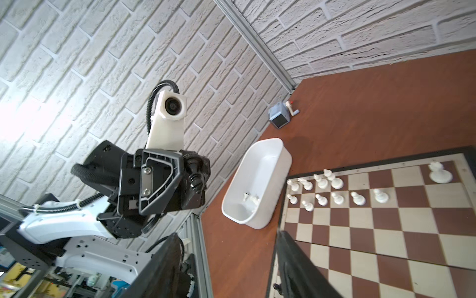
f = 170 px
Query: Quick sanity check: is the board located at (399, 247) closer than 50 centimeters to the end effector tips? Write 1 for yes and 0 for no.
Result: 1
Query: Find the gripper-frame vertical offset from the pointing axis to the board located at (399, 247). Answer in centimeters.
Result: down: 12.3 centimeters
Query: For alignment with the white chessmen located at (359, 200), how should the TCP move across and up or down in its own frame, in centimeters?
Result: right: 22.2 centimeters, then down: 11.4 centimeters
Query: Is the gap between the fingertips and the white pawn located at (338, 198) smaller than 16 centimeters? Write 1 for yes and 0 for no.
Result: 0
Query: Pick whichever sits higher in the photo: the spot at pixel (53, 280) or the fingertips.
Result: the fingertips
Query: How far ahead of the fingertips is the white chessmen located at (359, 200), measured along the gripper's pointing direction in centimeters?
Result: around 14.6 centimeters
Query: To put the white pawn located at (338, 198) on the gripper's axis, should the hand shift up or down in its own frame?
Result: down
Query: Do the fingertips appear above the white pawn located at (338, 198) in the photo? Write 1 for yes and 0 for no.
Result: 0
